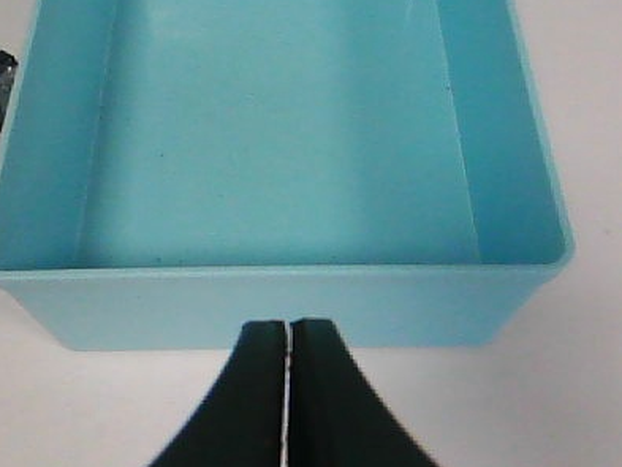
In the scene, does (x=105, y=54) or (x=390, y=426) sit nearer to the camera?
(x=390, y=426)

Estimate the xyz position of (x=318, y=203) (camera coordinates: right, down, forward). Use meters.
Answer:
(0.004, -0.017, 0.433)

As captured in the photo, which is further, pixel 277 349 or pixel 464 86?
pixel 464 86

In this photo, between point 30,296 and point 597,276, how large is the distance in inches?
11.33

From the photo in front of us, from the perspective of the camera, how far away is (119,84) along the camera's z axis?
0.47 m

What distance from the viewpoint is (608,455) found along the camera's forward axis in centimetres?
38.0

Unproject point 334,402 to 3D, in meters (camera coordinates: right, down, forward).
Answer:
(0.003, 0.019, 0.089)

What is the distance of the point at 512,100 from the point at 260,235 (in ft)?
0.48

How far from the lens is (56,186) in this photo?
1.273ft

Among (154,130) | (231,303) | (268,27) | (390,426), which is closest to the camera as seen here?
(390,426)

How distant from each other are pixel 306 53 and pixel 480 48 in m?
0.12

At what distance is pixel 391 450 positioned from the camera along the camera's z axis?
0.08m

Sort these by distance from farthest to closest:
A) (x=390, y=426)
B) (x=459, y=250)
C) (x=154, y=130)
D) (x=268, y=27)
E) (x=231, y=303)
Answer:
(x=268, y=27) → (x=154, y=130) → (x=459, y=250) → (x=231, y=303) → (x=390, y=426)

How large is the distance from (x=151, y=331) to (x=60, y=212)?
0.08 m

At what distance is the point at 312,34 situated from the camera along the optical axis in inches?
19.59

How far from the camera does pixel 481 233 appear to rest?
1.373ft

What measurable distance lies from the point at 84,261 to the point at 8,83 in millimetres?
121

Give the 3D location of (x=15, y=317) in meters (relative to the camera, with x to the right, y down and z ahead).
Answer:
(-0.153, 0.043, 0.402)

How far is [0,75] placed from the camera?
439mm

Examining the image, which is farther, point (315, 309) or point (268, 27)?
point (268, 27)

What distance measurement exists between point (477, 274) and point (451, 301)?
0.03m

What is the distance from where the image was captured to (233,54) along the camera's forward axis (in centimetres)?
48.8

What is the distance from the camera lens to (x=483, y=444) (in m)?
0.38
